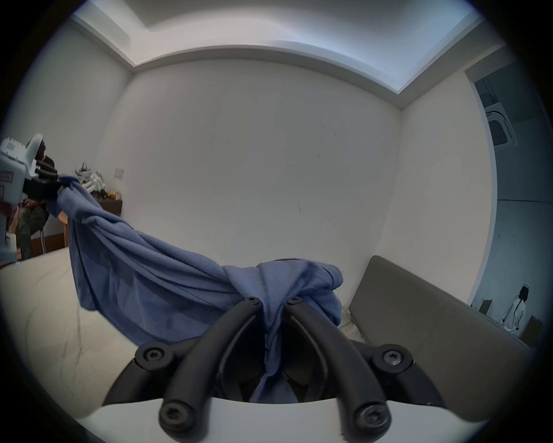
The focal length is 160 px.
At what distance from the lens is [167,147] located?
1.068 m

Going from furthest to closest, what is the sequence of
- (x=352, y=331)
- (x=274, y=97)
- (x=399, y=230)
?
1. (x=274, y=97)
2. (x=399, y=230)
3. (x=352, y=331)

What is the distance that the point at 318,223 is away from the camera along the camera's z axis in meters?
1.081

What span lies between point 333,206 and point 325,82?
3.444 ft

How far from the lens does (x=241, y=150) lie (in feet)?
3.470

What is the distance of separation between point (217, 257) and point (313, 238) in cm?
70.0

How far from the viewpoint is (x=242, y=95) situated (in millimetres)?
1020

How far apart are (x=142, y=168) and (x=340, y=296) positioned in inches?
78.38

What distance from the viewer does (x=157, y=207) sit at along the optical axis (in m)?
1.112

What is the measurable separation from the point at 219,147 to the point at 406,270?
4.714 ft

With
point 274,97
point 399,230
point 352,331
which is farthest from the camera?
point 274,97

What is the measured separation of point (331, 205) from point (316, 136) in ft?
1.638

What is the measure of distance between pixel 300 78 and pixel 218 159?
0.961 metres

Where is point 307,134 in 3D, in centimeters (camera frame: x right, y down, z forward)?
(21.7, -61.5, 103.5)

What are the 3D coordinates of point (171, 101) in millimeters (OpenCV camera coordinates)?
(-975, -1110, 1033)

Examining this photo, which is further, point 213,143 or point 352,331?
point 213,143

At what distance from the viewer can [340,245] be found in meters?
1.089

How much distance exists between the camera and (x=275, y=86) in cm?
100.6

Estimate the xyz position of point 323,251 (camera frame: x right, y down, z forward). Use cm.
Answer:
(32.7, 20.7, 109.6)

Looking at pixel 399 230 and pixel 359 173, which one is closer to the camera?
pixel 399 230

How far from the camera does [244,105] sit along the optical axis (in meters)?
1.027

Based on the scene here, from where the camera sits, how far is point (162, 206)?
43.65 inches

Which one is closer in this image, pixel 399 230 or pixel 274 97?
pixel 399 230
